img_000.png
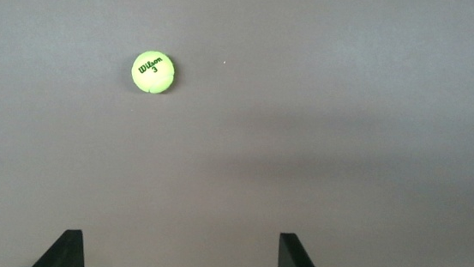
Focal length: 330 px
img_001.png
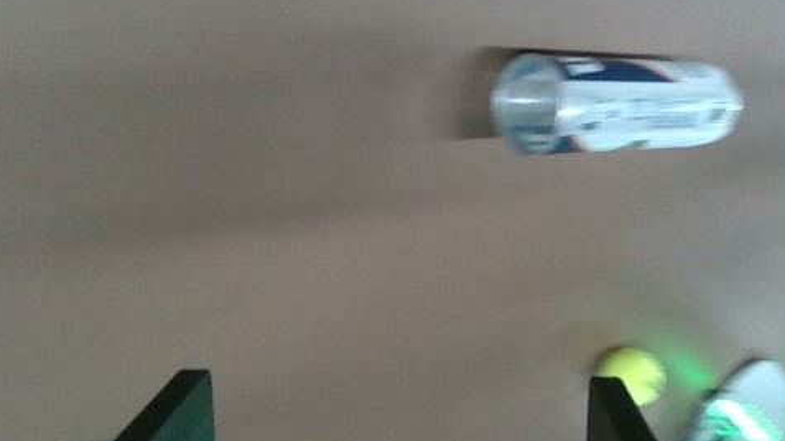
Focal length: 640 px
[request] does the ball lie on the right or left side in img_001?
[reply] right
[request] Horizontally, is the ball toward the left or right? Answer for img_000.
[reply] left
